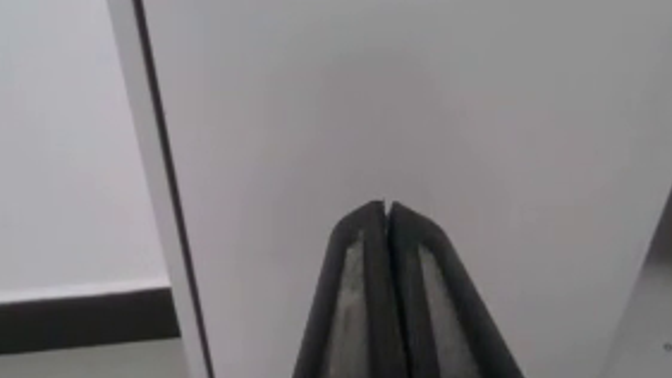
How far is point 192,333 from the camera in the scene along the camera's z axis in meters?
0.410

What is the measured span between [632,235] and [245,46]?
9.22 inches

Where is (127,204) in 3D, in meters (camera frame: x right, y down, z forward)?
(-0.188, 0.015, 0.693)

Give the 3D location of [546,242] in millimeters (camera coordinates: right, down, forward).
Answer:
(110, 29, 411)

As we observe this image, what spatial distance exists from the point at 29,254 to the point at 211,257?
40.3 cm

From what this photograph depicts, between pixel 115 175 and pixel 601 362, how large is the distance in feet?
1.397

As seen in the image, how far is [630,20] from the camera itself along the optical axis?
0.335 meters

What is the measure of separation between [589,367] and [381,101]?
0.253 meters

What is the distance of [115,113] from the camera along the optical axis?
25.04 inches

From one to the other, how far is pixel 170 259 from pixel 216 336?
63 mm

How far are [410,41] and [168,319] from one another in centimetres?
51.7

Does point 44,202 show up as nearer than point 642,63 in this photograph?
No

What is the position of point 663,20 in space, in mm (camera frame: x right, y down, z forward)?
(138, -71, 337)

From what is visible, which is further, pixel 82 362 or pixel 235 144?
pixel 82 362

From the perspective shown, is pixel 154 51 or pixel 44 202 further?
pixel 44 202

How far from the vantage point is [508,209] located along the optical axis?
39.2cm

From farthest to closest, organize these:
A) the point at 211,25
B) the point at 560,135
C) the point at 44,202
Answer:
1. the point at 44,202
2. the point at 560,135
3. the point at 211,25

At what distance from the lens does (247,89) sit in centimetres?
32.8

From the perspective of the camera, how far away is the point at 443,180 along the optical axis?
0.374m

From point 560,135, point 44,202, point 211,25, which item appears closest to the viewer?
point 211,25

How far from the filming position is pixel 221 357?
0.428 metres

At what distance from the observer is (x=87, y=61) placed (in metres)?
0.609

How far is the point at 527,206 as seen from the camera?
39.3 cm
